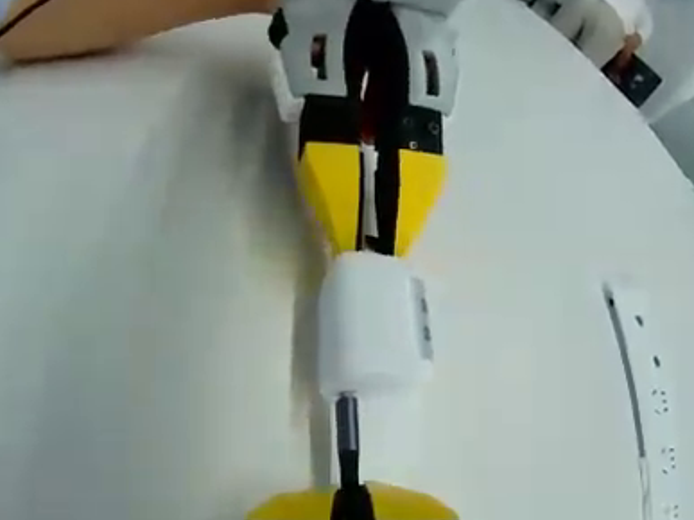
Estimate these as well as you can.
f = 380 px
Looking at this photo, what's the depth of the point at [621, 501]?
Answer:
138 mm
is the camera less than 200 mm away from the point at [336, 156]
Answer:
yes
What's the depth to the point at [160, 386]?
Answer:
120 mm
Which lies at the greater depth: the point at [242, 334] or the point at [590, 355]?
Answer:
the point at [590, 355]
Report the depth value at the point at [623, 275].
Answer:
249 mm
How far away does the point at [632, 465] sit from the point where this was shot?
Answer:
153 mm
